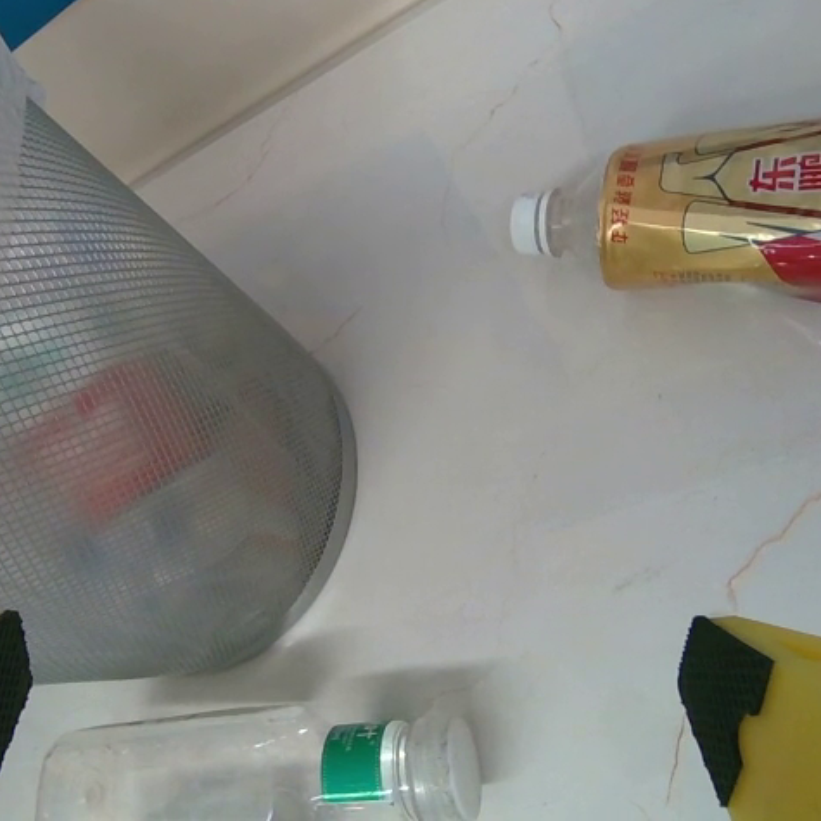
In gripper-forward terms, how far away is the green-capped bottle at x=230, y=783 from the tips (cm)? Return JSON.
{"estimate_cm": 12.1}

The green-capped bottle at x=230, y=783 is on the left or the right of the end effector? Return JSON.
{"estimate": "left"}

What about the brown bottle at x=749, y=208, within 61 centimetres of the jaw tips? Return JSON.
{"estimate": true}

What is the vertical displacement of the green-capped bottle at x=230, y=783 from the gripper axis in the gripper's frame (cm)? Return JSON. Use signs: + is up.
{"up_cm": -21.0}

